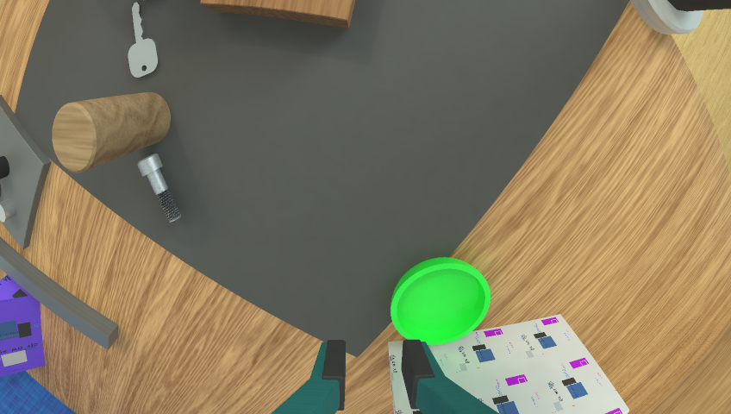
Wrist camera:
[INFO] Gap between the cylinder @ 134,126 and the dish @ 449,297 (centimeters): 18
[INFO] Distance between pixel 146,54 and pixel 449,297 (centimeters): 26
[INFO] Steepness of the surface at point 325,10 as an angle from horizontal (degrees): 1
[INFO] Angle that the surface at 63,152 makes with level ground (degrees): 0
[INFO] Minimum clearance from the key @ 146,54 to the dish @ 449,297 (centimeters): 21
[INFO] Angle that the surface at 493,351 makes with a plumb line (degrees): 0
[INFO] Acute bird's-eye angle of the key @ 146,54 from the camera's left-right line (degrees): 81
